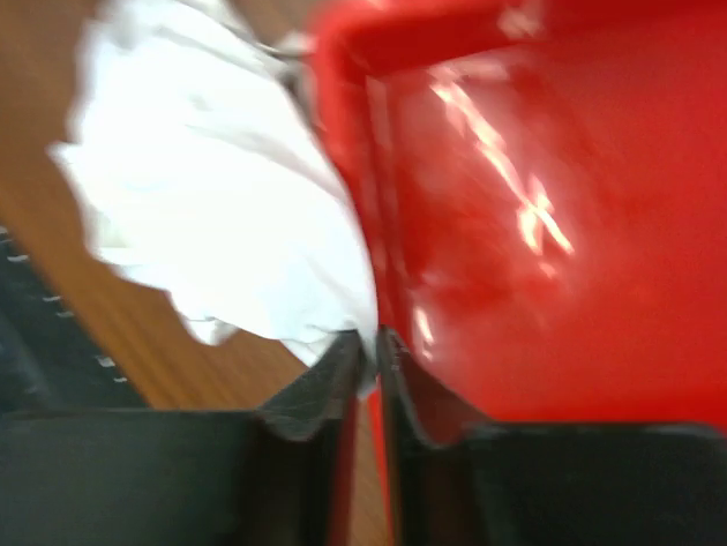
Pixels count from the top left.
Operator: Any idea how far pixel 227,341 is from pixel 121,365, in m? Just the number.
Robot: 0.08
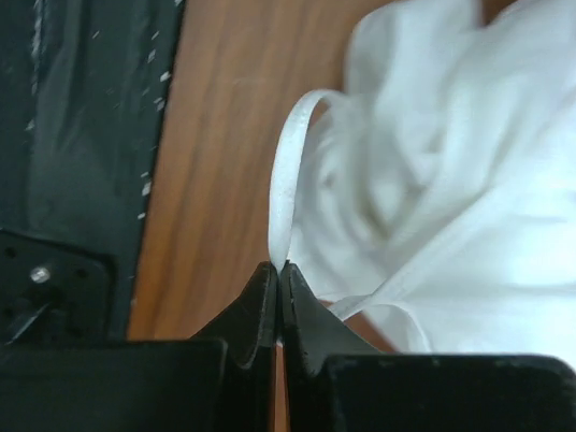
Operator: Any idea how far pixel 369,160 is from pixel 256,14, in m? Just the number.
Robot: 0.08
